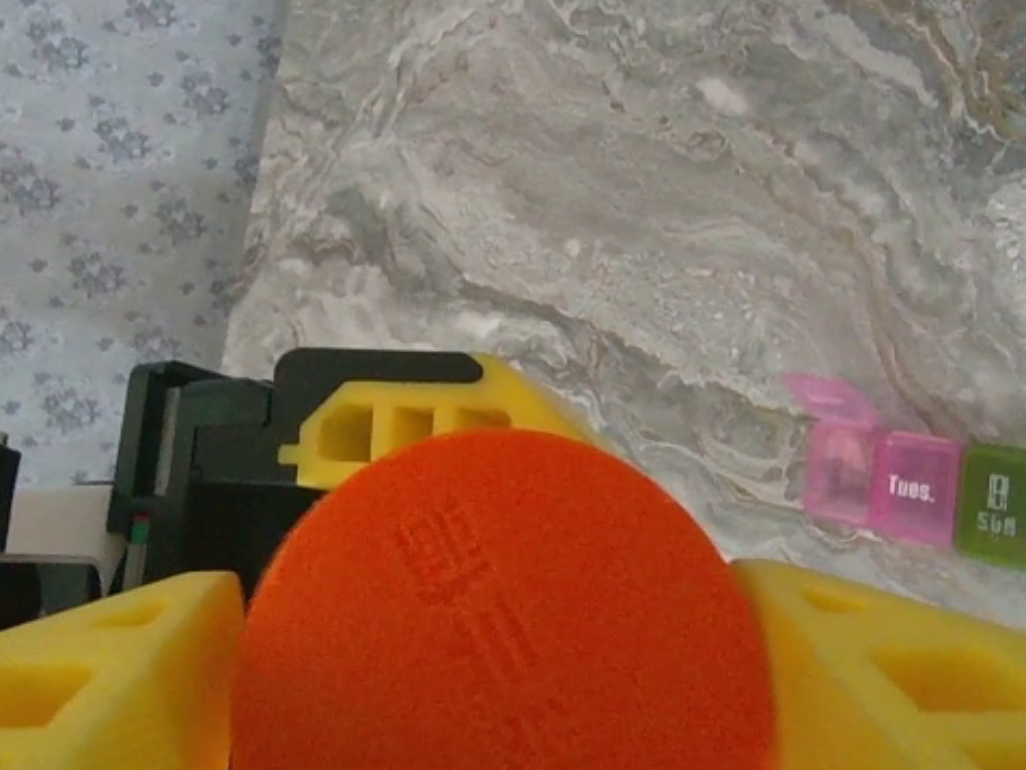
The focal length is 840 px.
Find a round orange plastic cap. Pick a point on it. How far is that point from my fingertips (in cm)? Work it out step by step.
Where the fingertips would meet: pixel (482, 606), depth ≈ 9.3 cm
Round orange plastic cap: pixel (501, 622), depth ≈ 7.8 cm
Ahead = object depth − fingertip depth = 7.8 − 9.3 = -1.5 cm
Right of the fingertips ≈ 0.2 cm
Down from the fingertips ≈ -0.4 cm
Straight-line distance = √(ahead² + right² + down²) = √((-1.5)² + 0.2² + (-0.4)²) = 1.6 cm
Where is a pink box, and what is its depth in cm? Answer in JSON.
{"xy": [889, 482], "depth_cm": 32.4}
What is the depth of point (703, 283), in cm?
41.7
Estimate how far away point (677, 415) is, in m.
0.416
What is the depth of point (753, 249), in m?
0.401
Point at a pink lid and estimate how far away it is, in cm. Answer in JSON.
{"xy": [830, 400], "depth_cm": 33.0}
